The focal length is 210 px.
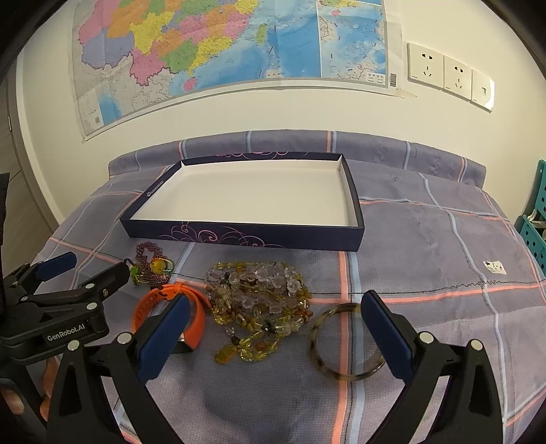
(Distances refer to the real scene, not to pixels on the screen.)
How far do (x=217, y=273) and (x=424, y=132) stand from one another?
1.552 ft

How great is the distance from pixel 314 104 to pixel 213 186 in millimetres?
254

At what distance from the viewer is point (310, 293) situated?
0.550 feet

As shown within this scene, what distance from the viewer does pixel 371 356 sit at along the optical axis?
12.2 cm

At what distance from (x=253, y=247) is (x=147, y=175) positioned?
0.35 metres

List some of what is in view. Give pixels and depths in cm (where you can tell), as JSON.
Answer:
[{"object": "full mottled bangle", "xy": [345, 342]}, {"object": "maroon necklace", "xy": [148, 261]}, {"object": "tray", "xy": [239, 232], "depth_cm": 20.4}, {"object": "orange band", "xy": [198, 318]}]

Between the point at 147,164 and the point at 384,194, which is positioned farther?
the point at 147,164

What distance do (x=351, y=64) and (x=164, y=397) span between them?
0.53 m

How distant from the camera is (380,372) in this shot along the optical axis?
11.0cm

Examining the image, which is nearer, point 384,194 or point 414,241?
point 414,241

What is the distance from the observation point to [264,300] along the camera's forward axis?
6.14 inches

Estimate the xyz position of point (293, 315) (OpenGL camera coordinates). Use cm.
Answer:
(1.4, -5.9, -14.7)

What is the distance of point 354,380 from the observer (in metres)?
0.11

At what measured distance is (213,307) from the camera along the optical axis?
0.16 metres

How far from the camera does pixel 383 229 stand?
219mm

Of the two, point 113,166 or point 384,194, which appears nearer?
point 384,194

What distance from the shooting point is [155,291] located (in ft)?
0.53

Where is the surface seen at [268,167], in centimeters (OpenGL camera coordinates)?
(-0.9, 11.4, -33.6)
